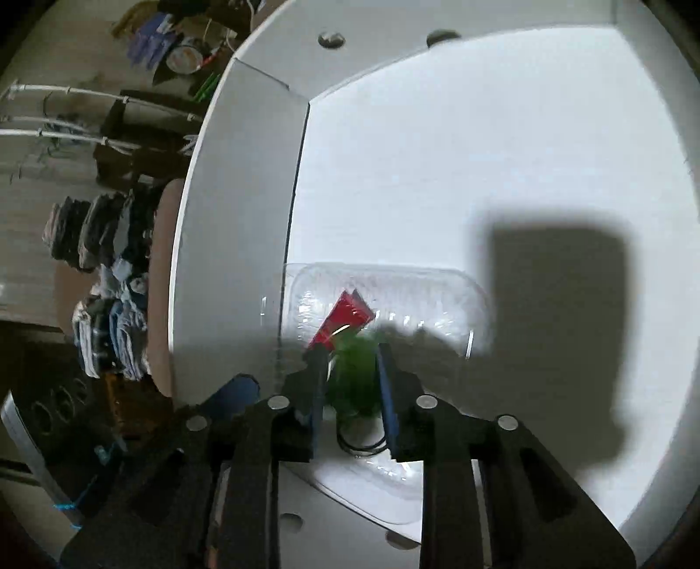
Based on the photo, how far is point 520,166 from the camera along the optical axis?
11.0cm

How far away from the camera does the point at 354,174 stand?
18.2 cm

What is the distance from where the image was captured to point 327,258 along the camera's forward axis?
0.636ft

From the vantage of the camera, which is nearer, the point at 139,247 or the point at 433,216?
the point at 433,216

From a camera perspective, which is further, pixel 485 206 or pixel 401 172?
pixel 401 172

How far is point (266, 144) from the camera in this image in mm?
200

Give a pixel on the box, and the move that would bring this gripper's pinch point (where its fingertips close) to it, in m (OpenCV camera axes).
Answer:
(236,219), offset (-0.085, -0.084, 0.058)

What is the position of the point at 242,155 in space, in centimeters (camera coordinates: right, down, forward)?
(-8.4, -10.0, 18.4)

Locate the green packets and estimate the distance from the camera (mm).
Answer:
(355, 372), 134 mm

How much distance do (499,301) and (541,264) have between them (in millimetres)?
28

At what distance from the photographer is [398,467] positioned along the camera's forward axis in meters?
0.142

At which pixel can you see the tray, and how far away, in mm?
[438,289], 139 mm

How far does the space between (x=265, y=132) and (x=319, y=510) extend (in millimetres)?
321

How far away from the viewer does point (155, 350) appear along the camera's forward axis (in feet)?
2.207

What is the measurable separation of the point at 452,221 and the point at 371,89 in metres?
0.134

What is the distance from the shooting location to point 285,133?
0.212m

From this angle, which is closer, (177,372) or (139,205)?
(177,372)

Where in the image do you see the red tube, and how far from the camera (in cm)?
(344,317), 17.1 cm

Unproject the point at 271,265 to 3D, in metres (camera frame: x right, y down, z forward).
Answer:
(-0.063, -0.013, 0.214)

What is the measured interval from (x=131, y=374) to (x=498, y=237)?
1.074m

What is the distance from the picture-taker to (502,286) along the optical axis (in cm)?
11.6
